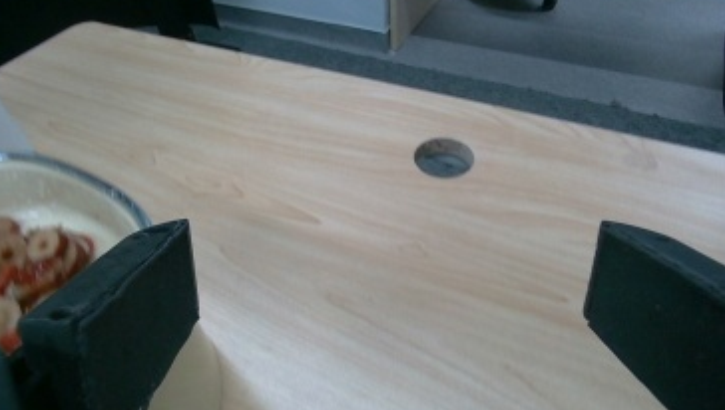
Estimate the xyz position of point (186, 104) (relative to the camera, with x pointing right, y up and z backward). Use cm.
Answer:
(-18.2, 10.4, -44.1)

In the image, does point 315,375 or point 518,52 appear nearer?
point 315,375

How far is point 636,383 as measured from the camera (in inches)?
9.42

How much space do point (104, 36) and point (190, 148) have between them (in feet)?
0.964

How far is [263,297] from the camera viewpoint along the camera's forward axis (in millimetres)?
287

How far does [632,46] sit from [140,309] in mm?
1873

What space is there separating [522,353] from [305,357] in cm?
12.8

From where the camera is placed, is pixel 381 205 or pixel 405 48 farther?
pixel 405 48

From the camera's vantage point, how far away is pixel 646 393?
0.775ft

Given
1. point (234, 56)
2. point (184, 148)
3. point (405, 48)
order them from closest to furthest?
1. point (184, 148)
2. point (234, 56)
3. point (405, 48)

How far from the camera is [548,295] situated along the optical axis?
0.278 m

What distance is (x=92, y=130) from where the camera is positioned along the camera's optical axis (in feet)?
1.381

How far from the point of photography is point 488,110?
1.327ft

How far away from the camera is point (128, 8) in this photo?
5.040ft

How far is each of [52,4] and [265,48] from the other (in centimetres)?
71.8

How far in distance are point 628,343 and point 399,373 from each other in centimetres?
18.6

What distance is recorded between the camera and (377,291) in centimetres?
28.6

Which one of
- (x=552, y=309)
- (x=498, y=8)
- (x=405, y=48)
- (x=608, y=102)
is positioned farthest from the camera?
(x=498, y=8)

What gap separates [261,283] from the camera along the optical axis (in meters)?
0.294

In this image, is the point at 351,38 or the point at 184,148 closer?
the point at 184,148

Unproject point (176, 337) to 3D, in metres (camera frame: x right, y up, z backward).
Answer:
(-0.035, -0.025, -0.080)

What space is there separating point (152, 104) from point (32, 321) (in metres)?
0.444

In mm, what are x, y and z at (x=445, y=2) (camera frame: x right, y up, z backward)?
(352, 866, -1863)
